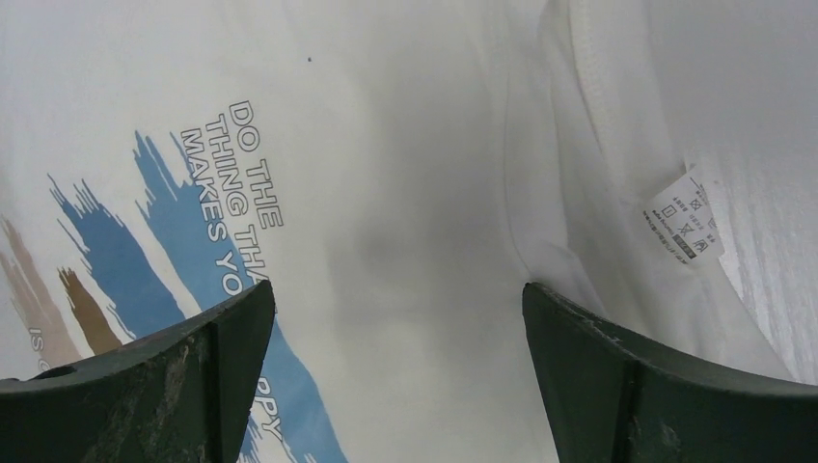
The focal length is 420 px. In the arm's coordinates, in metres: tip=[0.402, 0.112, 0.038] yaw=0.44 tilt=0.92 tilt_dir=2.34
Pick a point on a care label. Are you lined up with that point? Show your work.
Care label: pixel (685, 220)
Spot straight below the gripper: (419, 284)
Error right in the picture ≈ 0.092 m
Error up in the picture ≈ 0.025 m
Picture right, in the arm's axes = (cos(yaw), sin(yaw)) = (cos(0.44), sin(0.44)) = (0.905, 0.426)
Picture up, in the arm's axes = (-sin(yaw), cos(yaw)) = (-0.426, 0.905)
Move = error right × picture right + error up × picture up = 0.092 × (0.905, 0.426) + 0.025 × (-0.426, 0.905) = (0.073, 0.062) m
Goal = tip + move = (0.402, 0.112) + (0.073, 0.062) = (0.475, 0.174) m
Distance to move = √(0.073² + 0.062²) = 0.096 m
Lined up (within 0.02 m)? 0.096 ≥ 0.02, so no
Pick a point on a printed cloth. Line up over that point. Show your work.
Printed cloth: pixel (193, 241)
Spot straight below the gripper: (419, 284)
Error right in the picture ≈ -0.123 m
Error up in the picture ≈ 0.016 m
Picture right, in the arm's axes = (cos(yaw), sin(yaw)) = (cos(0.44), sin(0.44)) = (0.905, 0.426)
Picture up, in the arm's axes = (-sin(yaw), cos(yaw)) = (-0.426, 0.905)
Move = error right × picture right + error up × picture up = -0.123 × (0.905, 0.426) + 0.016 × (-0.426, 0.905) = (-0.118, -0.038) m
Goal = tip + move = (0.402, 0.112) + (-0.118, -0.038) = (0.284, 0.074) m
Distance to move = √((-0.118)² + (-0.038)²) = 0.124 m
Lined up to begin with (within 0.02 m)? 0.124 ≥ 0.02, so no
